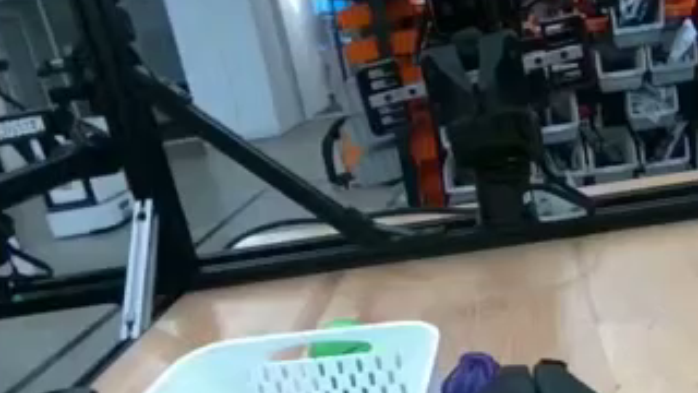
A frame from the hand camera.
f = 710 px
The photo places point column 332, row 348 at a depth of 38.4 cm.
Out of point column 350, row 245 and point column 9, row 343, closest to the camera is point column 350, row 245.
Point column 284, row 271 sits 72.4 cm from the camera.
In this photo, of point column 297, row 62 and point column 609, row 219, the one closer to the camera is point column 609, row 219.
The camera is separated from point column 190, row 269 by 74.5 cm.
